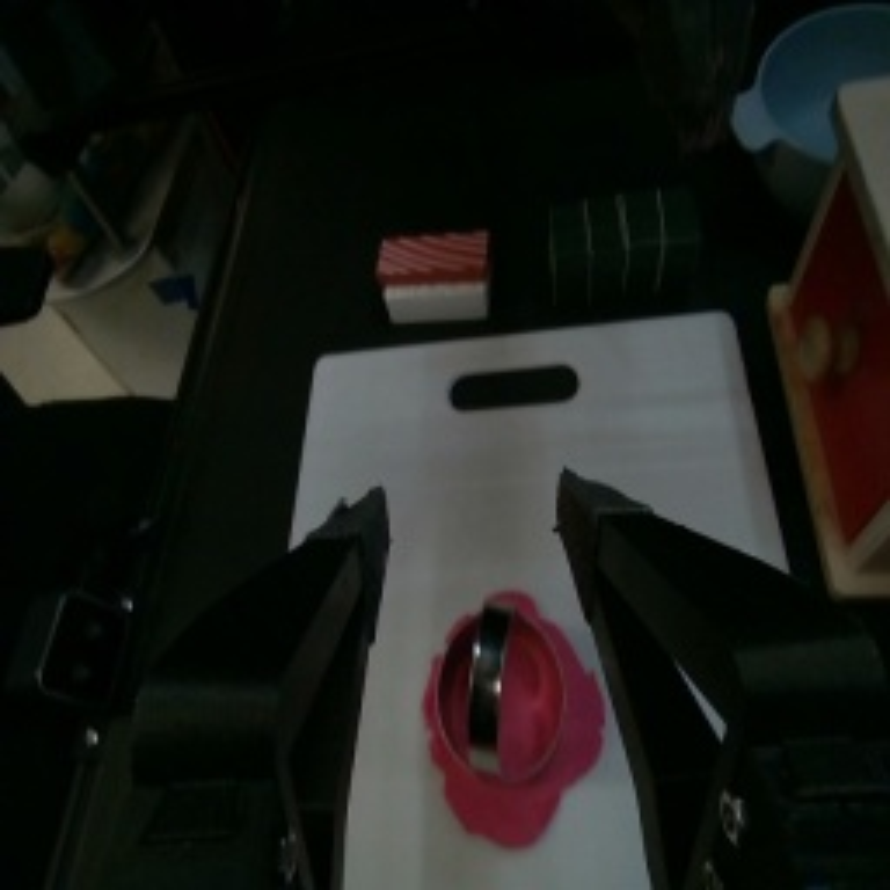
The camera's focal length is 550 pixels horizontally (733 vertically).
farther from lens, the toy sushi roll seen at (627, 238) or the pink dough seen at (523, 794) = toy sushi roll
